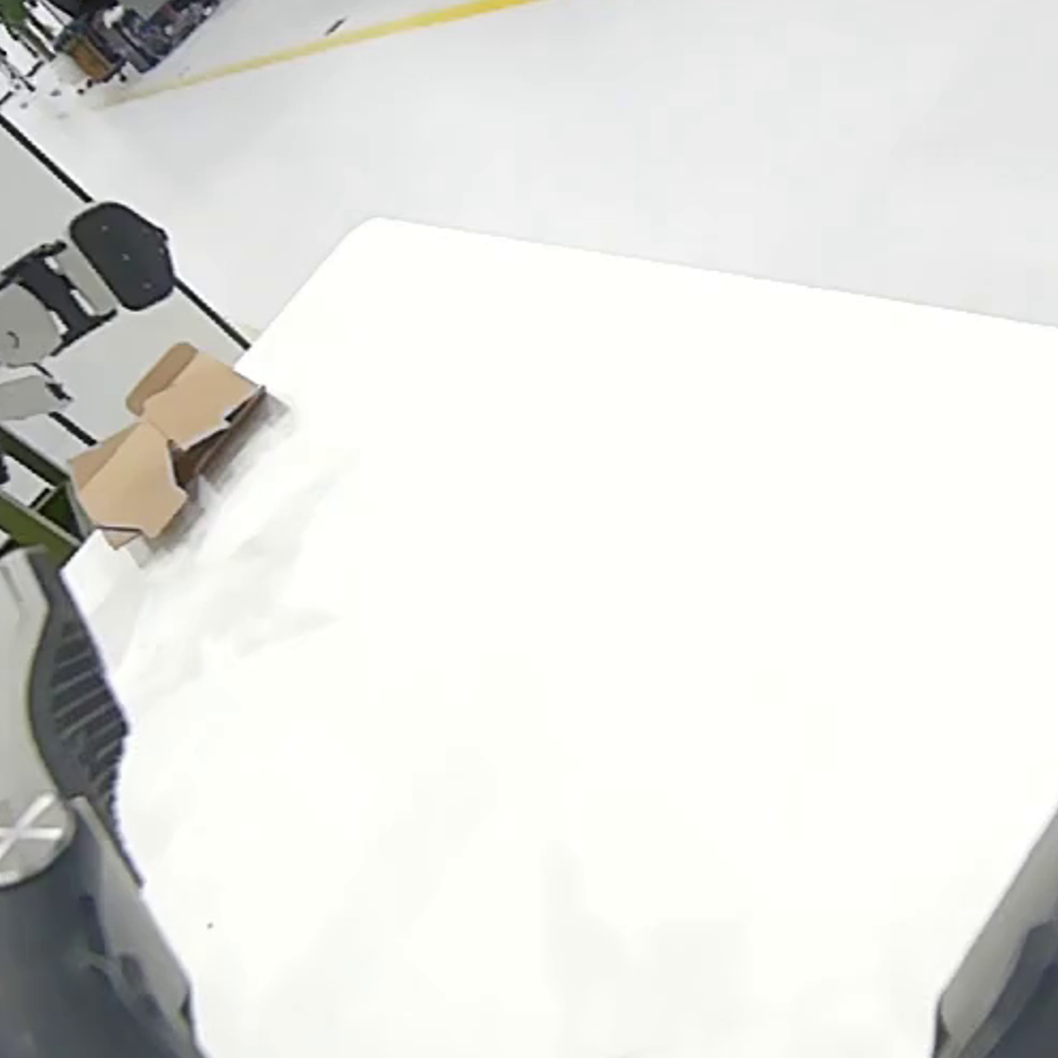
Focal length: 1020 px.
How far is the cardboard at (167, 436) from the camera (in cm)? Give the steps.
Actual span ~ 14.4 cm
Edges: (98, 525), (225, 364)
Apparent span = sqrt((225 - 98)**2 + (525 - 364)**2) = 205 px
Distance = focal length * actual span / apparent span = 1020 * 14.4 / 205 = 71.6 cm
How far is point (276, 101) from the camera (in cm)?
400.2
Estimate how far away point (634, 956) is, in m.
0.32
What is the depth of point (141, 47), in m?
5.21
